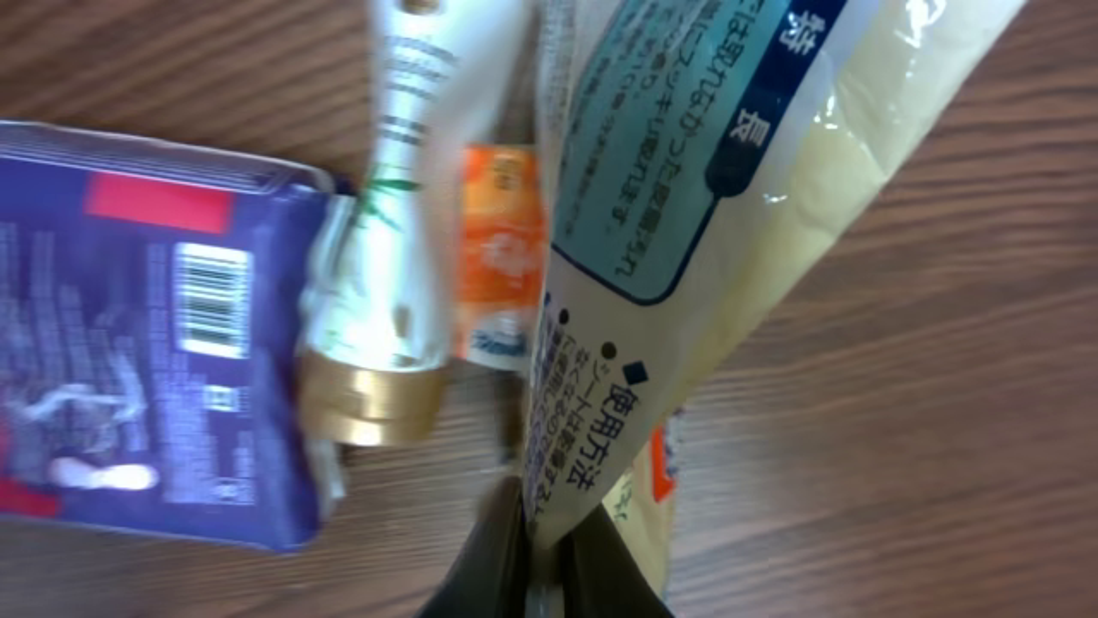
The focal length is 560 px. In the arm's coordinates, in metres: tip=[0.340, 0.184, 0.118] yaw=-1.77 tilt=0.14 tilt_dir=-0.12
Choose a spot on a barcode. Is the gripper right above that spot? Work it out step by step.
Barcode: pixel (211, 266)
Going straight down, the gripper lands at: (543, 511)
Gap right in the image ≈ -0.095 m
Gap up in the image ≈ 0.027 m
Image right, in the arm's axes = (cos(yaw), sin(yaw)) = (cos(-1.77), sin(-1.77)) = (-0.198, -0.980)
Image up, in the arm's axes = (-sin(yaw), cos(yaw)) = (0.980, -0.198)
Move = gap right × image right + gap up × image up = -0.095 × (-0.198, -0.980) + 0.027 × (0.980, -0.198) = (0.045, 0.088) m
Goal = tip + move = (0.340, 0.184) + (0.045, 0.088) = (0.385, 0.272) m
Distance to move = √(0.045² + 0.088²) = 0.099 m
Lined up (within 0.02 m)? 0.099 ≥ 0.02, so no
